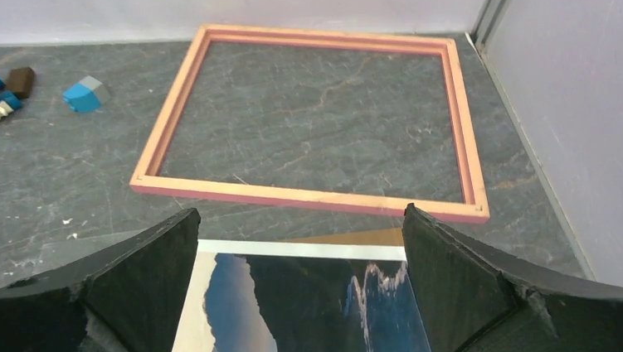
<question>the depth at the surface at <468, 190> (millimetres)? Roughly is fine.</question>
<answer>455</answer>
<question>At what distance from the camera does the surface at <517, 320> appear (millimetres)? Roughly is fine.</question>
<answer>71</answer>
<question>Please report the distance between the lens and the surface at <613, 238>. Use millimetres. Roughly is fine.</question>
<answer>401</answer>
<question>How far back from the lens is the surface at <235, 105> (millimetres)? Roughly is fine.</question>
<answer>537</answer>
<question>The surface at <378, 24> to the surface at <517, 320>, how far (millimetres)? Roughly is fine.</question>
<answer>671</answer>
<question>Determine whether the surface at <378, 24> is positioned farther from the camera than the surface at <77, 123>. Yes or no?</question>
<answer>yes</answer>
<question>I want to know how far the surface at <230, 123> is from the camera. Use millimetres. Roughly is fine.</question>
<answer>518</answer>
